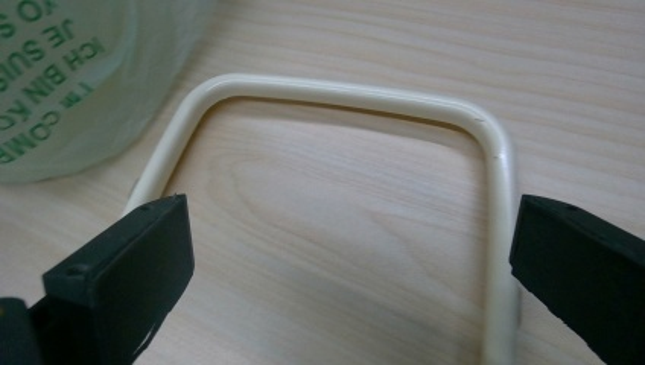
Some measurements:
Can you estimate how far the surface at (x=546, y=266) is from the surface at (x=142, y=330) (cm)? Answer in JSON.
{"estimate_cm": 9.2}
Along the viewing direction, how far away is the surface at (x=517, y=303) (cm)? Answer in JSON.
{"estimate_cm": 12.5}
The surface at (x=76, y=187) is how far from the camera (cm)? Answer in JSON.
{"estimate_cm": 17.4}
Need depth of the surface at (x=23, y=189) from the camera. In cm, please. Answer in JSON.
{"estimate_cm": 17.7}
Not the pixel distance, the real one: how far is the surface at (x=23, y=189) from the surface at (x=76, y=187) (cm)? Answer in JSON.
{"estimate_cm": 3.2}
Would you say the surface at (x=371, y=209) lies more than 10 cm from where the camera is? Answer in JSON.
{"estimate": true}
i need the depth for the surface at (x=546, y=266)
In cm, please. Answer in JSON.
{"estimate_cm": 7.9}
